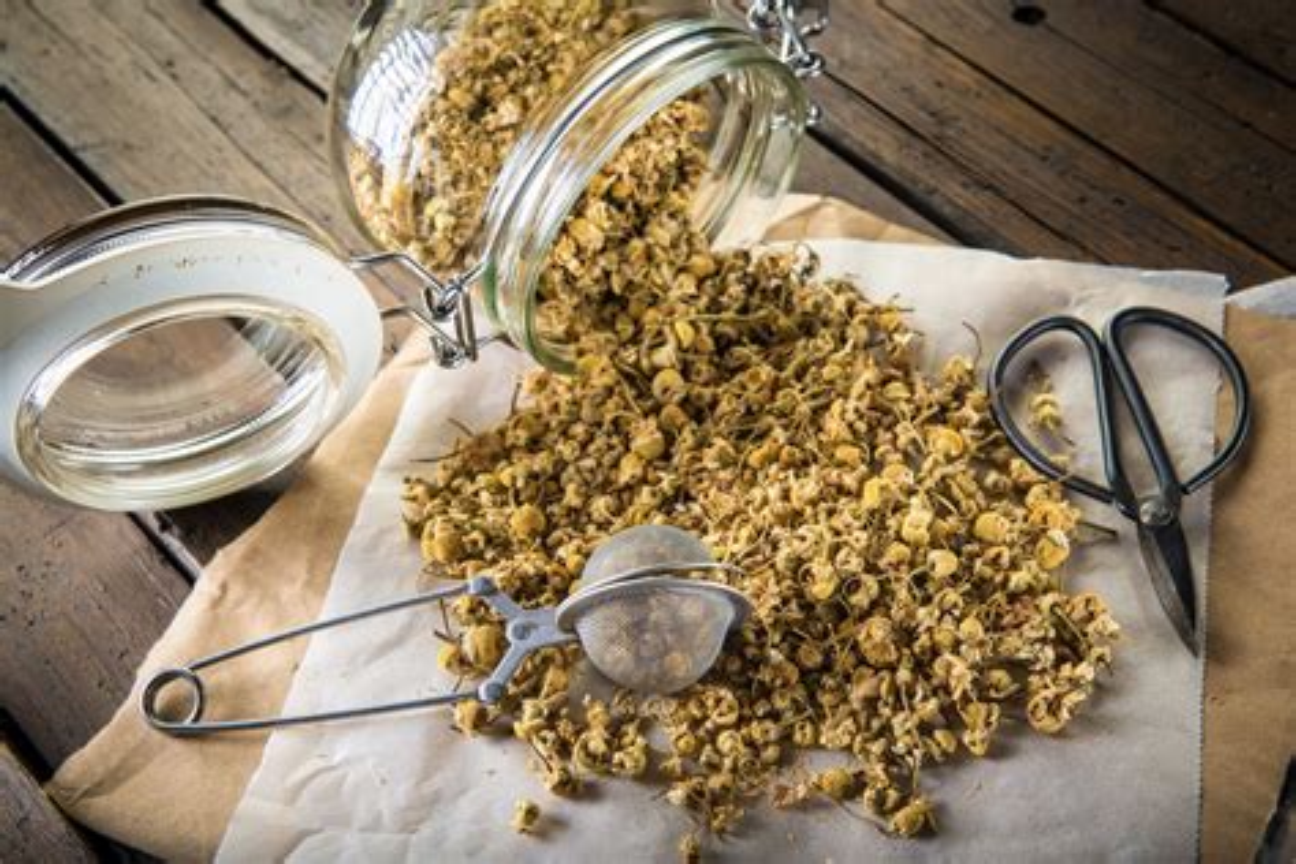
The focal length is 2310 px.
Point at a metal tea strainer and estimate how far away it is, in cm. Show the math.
Location: (600, 619)
Edge pixels: (146, 706), (742, 597)
Size in the image = √((742 − 146)² + (706 − 597)²) = 606 px
True size ≈ 14.5 cm
Distance = focal length × true size / size in the image = 2310 × 14.5 / 606 = 55.3 cm
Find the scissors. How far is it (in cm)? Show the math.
Location: (1149, 433)
Edge pixels: (1075, 318), (1198, 652)
Size in the image = √((1198 − 1075)² + (652 − 318)²) = 356 px
True size ≈ 8.9 cm
Distance = focal length × true size / size in the image = 2310 × 8.9 / 356 = 57.8 cm
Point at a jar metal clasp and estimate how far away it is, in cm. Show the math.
Location: (436, 307)
Edge pixels: (378, 252), (479, 351)
Size in the image = √((479 − 378)² + (351 − 252)²) = 141 px
True size ≈ 3.6 cm
Distance = focal length × true size / size in the image = 2310 × 3.6 / 141 = 59.0 cm
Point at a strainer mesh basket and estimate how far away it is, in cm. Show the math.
Location: (654, 635)
Edge pixels: (581, 641), (731, 624)
Size in the image = √((731 − 581)² + (641 − 624)²) = 151 px
True size ≈ 3.6 cm
Distance = focal length × true size / size in the image = 2310 × 3.6 / 151 = 55.1 cm
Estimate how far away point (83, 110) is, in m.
0.720
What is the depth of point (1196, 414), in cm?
60.7
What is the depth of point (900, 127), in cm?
69.6
